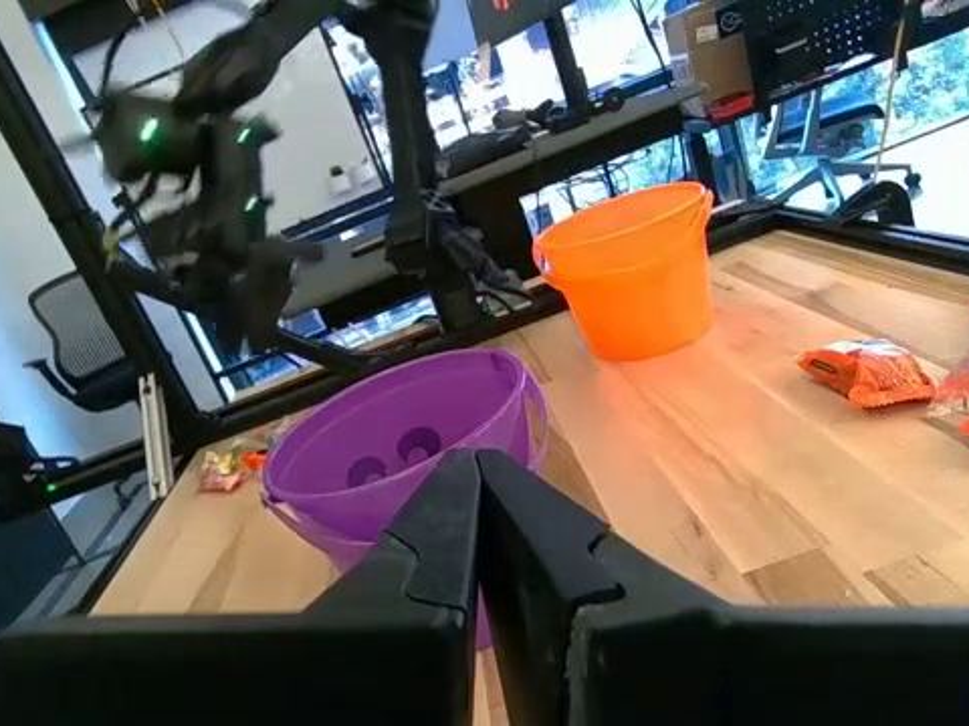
Q: Advance the TCP 19 centimeters along its approach direction: would it remain short of the orange-wrapped candy seen at (869, 370)?
(A) Yes
(B) No
A: (A) Yes
Q: Checking alignment with the orange-wrapped candy seen at (869, 370): does the arm go left or right?
(A) left
(B) right
A: (B) right
Q: gap between jaw tips and the purple bucket seen at (354, 460)?
(A) 30.5 centimeters
(B) 58.5 centimeters
A: (A) 30.5 centimeters
